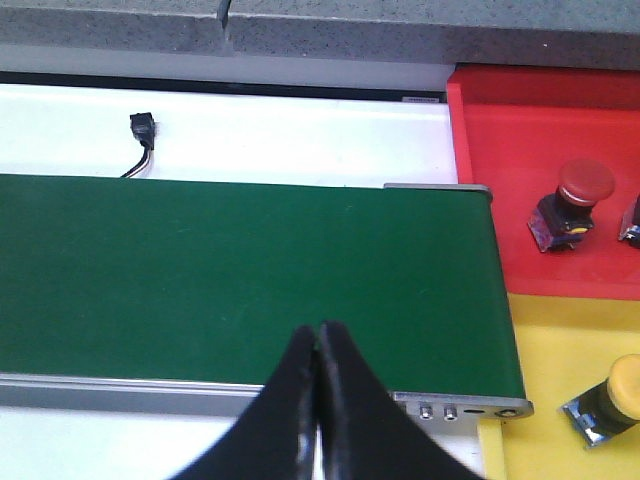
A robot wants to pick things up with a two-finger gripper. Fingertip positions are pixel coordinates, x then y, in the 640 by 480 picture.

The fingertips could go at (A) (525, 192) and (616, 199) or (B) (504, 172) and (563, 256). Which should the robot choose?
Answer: A

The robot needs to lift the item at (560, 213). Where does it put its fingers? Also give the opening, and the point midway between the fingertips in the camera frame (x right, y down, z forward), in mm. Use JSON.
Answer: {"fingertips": [[533, 184], [610, 224]], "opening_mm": 60, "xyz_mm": [192, -19, 375]}

